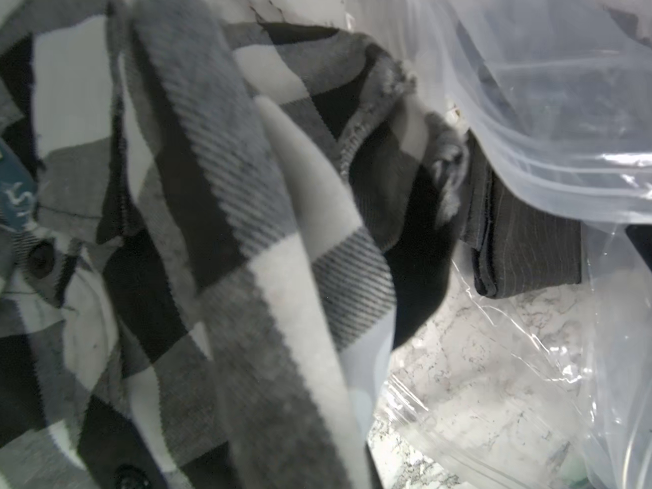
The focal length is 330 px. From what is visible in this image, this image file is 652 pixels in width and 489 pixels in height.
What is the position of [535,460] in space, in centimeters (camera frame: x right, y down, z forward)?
(21.2, 20.5, 34.5)

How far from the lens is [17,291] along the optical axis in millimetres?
132

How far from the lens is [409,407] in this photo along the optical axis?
0.874 feet

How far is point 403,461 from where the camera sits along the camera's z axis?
0.265 m

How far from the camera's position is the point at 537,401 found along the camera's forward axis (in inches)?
13.56

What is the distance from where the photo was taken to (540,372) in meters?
0.346

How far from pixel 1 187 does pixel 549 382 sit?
45.1 cm

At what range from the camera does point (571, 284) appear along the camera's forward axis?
35.5 cm

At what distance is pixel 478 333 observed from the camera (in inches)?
11.91

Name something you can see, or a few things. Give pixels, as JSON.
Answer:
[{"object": "plaid shirt", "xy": [191, 249]}]

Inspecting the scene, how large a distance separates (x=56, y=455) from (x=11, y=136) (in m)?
0.119

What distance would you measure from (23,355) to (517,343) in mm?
368

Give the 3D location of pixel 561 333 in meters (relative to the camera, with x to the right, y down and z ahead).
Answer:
(0.250, 0.088, 0.362)

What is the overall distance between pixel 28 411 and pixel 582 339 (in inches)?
18.83

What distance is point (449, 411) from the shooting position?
28.7 centimetres
